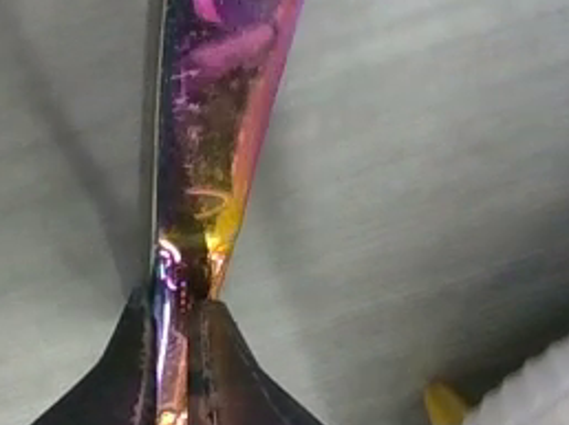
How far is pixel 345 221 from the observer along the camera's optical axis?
0.485 feet

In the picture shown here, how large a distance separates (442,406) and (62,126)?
0.100m

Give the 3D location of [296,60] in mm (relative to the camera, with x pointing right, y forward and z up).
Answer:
(2, 125, 22)

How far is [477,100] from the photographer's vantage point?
0.138 m

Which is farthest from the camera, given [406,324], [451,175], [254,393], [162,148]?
[406,324]

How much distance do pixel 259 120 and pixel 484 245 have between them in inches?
2.18

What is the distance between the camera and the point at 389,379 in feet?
0.589

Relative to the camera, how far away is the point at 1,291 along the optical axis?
140mm

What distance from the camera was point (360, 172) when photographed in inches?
5.58

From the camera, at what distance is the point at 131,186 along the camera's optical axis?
13.2 cm

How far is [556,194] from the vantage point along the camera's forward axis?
155 millimetres

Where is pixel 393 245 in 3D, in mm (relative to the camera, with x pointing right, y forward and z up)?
(19, 154, -6)

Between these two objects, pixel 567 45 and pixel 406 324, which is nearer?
pixel 567 45

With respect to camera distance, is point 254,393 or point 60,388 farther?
point 60,388

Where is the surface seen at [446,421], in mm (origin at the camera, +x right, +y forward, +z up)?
(32, 178, -42)

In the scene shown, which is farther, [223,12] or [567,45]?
[567,45]

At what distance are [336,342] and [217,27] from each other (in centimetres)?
7.5

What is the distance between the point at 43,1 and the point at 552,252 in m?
0.104

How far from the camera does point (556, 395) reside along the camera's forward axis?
15.1cm

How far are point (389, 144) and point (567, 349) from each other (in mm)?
51

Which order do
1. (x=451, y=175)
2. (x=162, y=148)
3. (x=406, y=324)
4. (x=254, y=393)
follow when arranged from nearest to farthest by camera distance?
(x=254, y=393) < (x=162, y=148) < (x=451, y=175) < (x=406, y=324)

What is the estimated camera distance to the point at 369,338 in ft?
0.555
